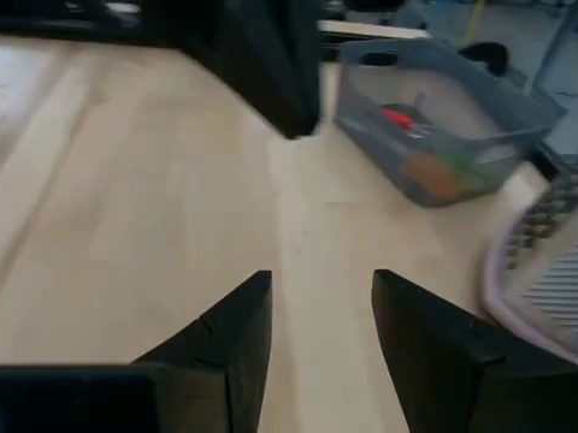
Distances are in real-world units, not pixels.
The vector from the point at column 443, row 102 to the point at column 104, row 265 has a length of 0.421 m.
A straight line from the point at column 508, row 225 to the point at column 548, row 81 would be 3.200 m long.
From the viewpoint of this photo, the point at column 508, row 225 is 0.317 m away.
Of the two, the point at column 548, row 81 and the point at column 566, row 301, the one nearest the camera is the point at column 566, row 301.
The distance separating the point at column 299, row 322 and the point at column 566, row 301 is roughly 0.164 m.
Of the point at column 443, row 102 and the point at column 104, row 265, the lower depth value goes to the point at column 104, row 265.
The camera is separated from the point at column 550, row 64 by 2.756 m.
